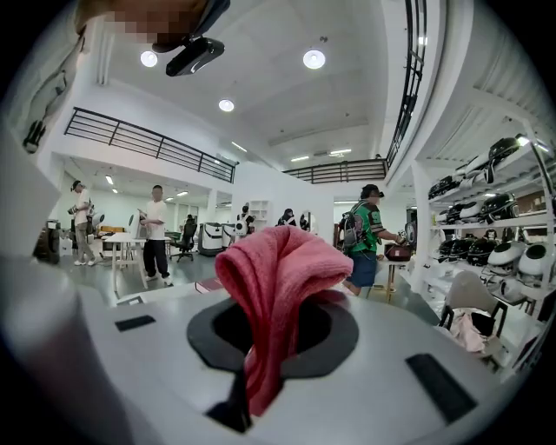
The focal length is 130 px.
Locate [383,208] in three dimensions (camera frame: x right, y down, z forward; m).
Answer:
(3.819, -0.319, 3.960)

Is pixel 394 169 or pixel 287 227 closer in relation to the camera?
pixel 287 227

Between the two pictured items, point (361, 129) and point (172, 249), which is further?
point (361, 129)

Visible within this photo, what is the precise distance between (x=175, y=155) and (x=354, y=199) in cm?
593.9

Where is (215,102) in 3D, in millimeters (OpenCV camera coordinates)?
(-2064, -3823, 3248)

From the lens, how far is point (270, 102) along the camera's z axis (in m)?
3.738

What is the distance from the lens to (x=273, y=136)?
18.407 ft

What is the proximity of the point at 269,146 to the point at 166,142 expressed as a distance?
184.65 inches

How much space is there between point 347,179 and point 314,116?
2793mm

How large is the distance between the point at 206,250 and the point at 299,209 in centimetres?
279.4

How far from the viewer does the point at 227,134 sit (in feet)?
14.596

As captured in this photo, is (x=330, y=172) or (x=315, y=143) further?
(x=315, y=143)

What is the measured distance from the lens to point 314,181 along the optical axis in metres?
4.750

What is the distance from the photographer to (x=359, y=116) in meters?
3.787

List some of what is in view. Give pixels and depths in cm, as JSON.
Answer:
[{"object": "pink cloth", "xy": [274, 288], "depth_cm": 7.3}]

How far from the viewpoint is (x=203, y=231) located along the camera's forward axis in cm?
334.3

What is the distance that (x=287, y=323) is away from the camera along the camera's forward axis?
0.212ft

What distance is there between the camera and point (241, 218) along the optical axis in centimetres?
345.1
